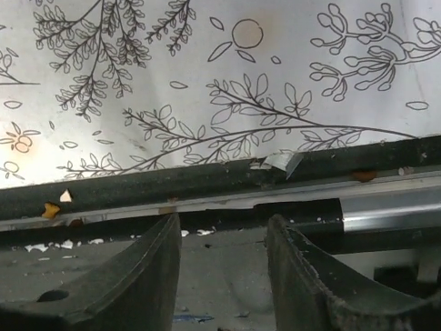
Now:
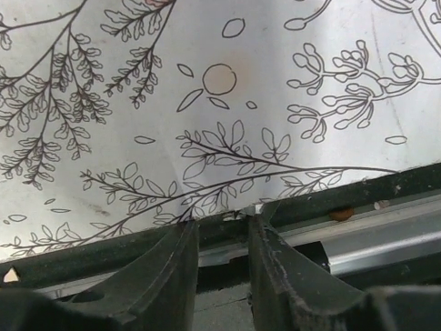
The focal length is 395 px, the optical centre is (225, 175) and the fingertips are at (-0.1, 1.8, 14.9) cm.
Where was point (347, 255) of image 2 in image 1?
[362, 214]
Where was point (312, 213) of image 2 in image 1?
[335, 171]
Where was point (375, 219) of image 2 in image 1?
[397, 184]
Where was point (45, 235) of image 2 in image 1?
[92, 162]
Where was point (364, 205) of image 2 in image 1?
[388, 170]
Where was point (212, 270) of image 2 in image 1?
[236, 213]
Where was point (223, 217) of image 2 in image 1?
[250, 165]
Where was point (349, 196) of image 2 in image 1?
[372, 159]
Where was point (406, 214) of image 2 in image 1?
[429, 182]
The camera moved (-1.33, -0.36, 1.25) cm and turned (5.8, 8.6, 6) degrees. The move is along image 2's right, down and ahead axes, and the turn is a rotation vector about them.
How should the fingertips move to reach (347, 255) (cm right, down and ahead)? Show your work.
Match in image 1: (362, 214)
Lens distortion: small
Without the rotation = (362, 214) rotated by (-5.8, -8.6, -6) degrees = (305, 241)
Parallax in x = 305 − 347 = -42 px
Pixels from centre = 305 − 225 = 80 px
Depth = (focal length × move right − pixels from centre × move ahead) ÷ parallax = (395 × (-1.33) − 80 × 1.25) ÷ (-42) = (-525.35 − 100) ÷ (-42) = -625.35 ÷ (-42) = 14.9 cm
Right of the camera = (x − centre x) × depth ÷ focal length = (347 − 225) × 14.9 ÷ 395 = 4.6 cm
Down from the camera = (y − centre y) × depth ÷ focal length = (255 − 175) × 14.9 ÷ 395 = 3.0 cm
From the fingertips = (right, down, depth) − fingertips = (4.6, 3.0, 14.9) − (-0.1, 1.8, 14.9) = (4.7, 1.2, 0.0) cm
Between the fingers? maybe
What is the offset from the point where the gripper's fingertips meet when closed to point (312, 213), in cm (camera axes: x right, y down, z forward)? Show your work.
Match in image 1: (335, 171)
Lens distortion: small
Without the rotation = (335, 171) rotated by (-5.8, -8.6, -6) degrees = (275, 202)
Parallax in x = 275 − 312 = -37 px
Pixels from centre = 275 − 225 = 50 px
Depth = (focal length × move right − pixels from centre × move ahead) ÷ parallax = (395 × (-1.33) − 50 × 1.25) ÷ (-37) = (-525.35 − 62.5) ÷ (-37) = -587.85 ÷ (-37) = 15.9 cm
Right of the camera = (x − centre x) × depth ÷ focal length = (312 − 225) × 15.9 ÷ 395 = 3.5 cm
Down from the camera = (y − centre y) × depth ÷ focal length = (213 − 175) × 15.9 ÷ 395 = 1.5 cm
From the fingertips = (right, down, depth) − fingertips = (3.5, 1.5, 15.9) − (-0.1, 1.8, 14.9) = (3.6, -0.3, 1.0) cm
Between the fingers? maybe
